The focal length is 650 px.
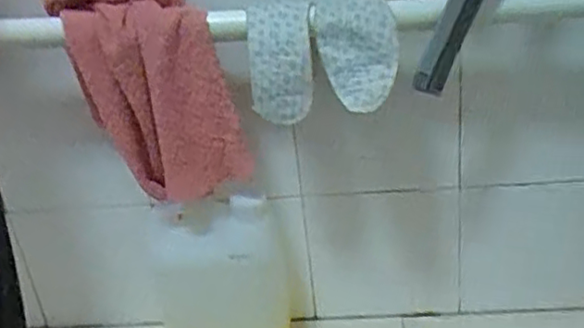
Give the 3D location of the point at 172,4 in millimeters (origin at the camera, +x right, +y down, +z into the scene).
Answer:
(-125, -167, 679)

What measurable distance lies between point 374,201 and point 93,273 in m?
0.40

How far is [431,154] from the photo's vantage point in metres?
0.78

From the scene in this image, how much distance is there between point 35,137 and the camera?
82.5cm

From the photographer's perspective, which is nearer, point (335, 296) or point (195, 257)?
point (195, 257)

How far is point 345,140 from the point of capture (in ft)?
2.60

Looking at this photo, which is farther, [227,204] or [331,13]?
[227,204]

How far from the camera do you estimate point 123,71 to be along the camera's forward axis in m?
0.70

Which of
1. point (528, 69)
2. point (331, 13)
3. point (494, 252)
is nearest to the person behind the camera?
point (331, 13)

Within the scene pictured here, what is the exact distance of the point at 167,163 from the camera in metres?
0.76

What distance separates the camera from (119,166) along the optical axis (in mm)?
801

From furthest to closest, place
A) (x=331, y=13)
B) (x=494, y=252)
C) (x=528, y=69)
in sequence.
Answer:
1. (x=494, y=252)
2. (x=528, y=69)
3. (x=331, y=13)

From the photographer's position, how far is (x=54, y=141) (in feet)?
2.69

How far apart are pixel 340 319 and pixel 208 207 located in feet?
0.89

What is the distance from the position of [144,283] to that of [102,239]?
0.271 ft

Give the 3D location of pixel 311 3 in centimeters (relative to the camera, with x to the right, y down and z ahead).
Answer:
(2.0, -16.7, 67.3)

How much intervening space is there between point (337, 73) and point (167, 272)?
37.1cm

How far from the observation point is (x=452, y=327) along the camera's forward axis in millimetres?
879

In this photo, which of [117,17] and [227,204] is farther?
[227,204]

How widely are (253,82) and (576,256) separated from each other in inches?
19.24

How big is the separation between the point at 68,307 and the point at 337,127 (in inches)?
18.67

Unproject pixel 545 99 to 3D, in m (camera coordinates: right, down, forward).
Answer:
(0.320, -0.081, 0.812)

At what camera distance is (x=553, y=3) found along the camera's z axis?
2.102ft
